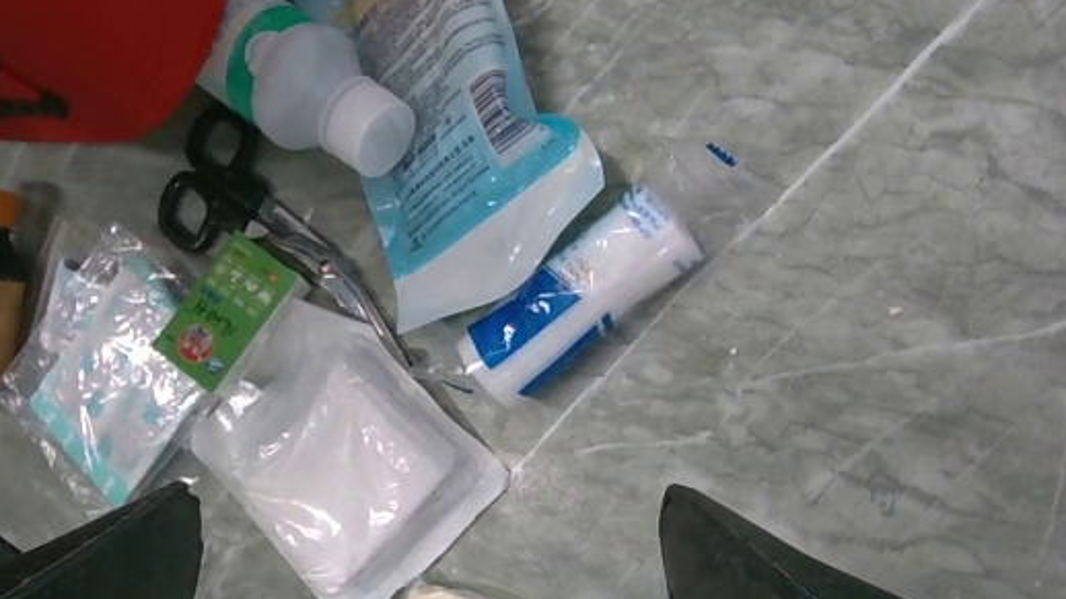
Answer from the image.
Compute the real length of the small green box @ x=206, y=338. Somewhere around 5.6cm.
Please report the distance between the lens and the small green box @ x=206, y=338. Roughly 31.7cm.
